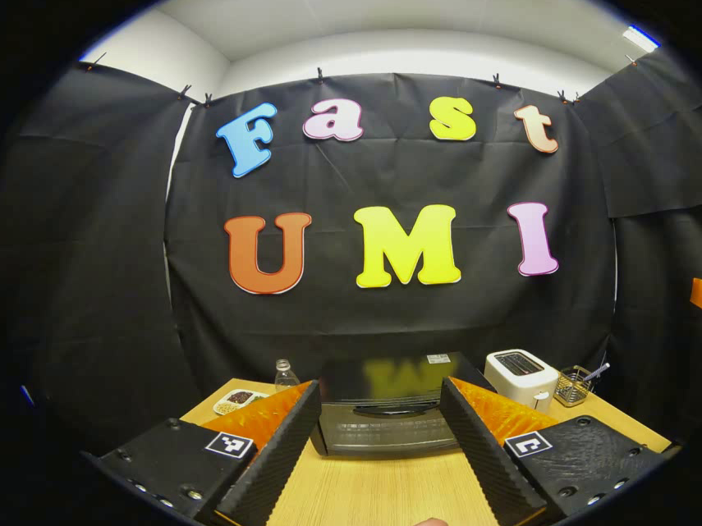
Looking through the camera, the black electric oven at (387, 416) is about 33.1 centimetres away.
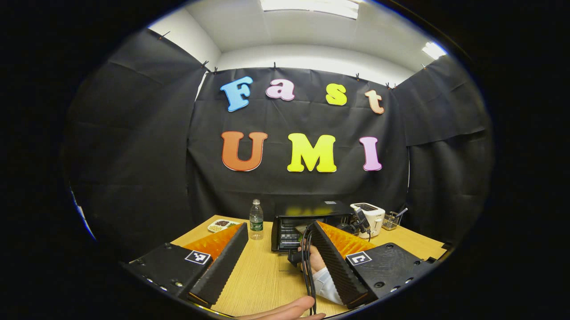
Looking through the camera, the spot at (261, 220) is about 55.5 centimetres away.
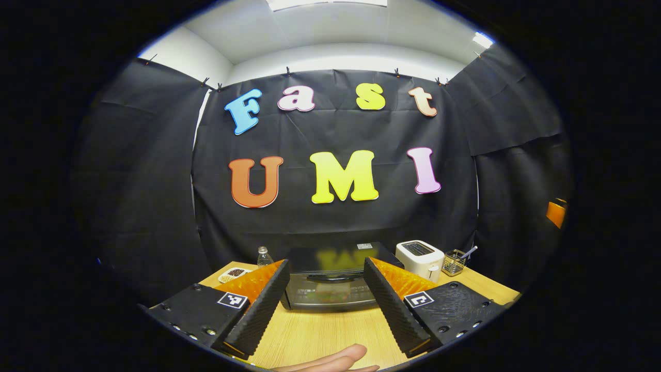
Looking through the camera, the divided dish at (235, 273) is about 53.3 centimetres away.
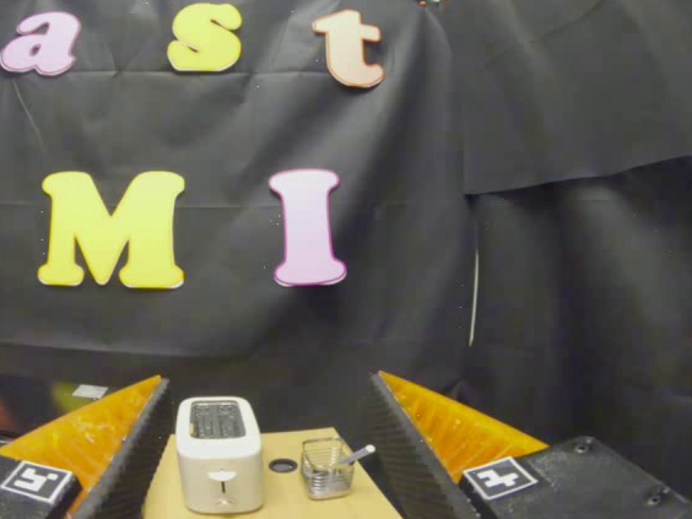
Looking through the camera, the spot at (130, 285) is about 82.0 centimetres away.
